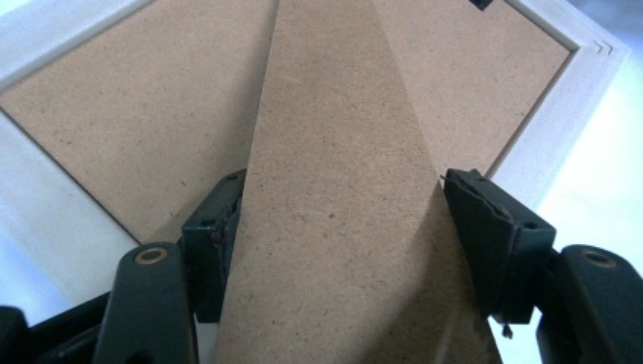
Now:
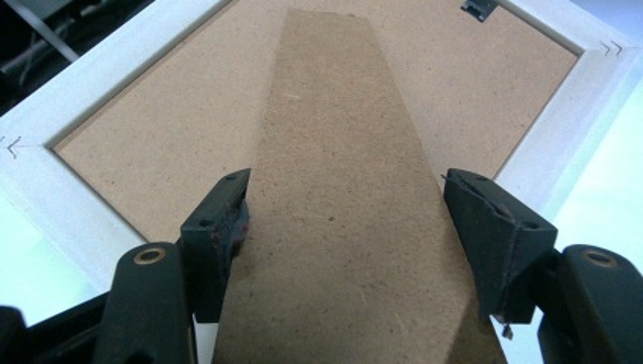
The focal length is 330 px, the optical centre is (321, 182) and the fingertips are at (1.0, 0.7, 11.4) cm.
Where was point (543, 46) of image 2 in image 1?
[540, 39]
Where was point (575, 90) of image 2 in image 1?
[572, 83]
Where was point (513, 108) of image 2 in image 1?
[513, 96]
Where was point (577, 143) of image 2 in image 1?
[576, 133]
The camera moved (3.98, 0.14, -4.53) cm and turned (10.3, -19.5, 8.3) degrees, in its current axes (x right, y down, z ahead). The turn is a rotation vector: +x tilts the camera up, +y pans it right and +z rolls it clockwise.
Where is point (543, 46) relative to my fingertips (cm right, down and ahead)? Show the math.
Same point in image 1: (540, 39)
Lens distortion: small
Corrected for the turn = (540, 39) rotated by (-10.3, 19.5, -8.3) degrees = (697, 24)
Disparity in x = 697 − 543 = 154 px
Pixels from centre = 697 − 321 = 376 px
Depth = (focal length × move right − pixels from centre × move ahead) ÷ disparity = (330 × 3.98 − 376 × (-4.53)) ÷ 154 = (1313.4 − (-1703.28)) ÷ 154 = 3016.68 ÷ 154 = 19.6 cm
Right of the camera ≈ 13.4 cm
Down from the camera ≈ -8.1 cm
From the fingertips = (right, down, depth) − fingertips = (13.4, -8.1, 19.6) − (1.0, 0.7, 11.4) = (12.4, -8.8, 8.2) cm
Would closing now pinch that exact spot? no
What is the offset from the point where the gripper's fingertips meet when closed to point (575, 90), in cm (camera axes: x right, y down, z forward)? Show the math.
Same point in image 1: (572, 83)
Lens distortion: small
Corrected for the turn = (572, 83) rotated by (-10.3, 19.5, -8.3) degrees = (773, 62)
Disparity in x = 773 − 575 = 198 px
Pixels from centre = 773 − 321 = 452 px
Depth = (focal length × move right − pixels from centre × move ahead) ÷ disparity = (330 × 3.98 − 452 × (-4.53)) ÷ 198 = (1313.4 − (-2047.56)) ÷ 198 = 3360.96 ÷ 198 = 17.0 cm
Right of the camera = (x − centre x) × depth ÷ focal length = (575 − 321) × 17.0 ÷ 330 = 13.1 cm
Down from the camera = (y − centre y) × depth ÷ focal length = (90 − 182) × 17.0 ÷ 330 = -4.7 cm
From the fingertips = (right, down, depth) − fingertips = (13.1, -4.7, 17.0) − (1.0, 0.7, 11.4) = (12.1, -5.4, 5.6) cm
Would closing now pinch that exact spot? no
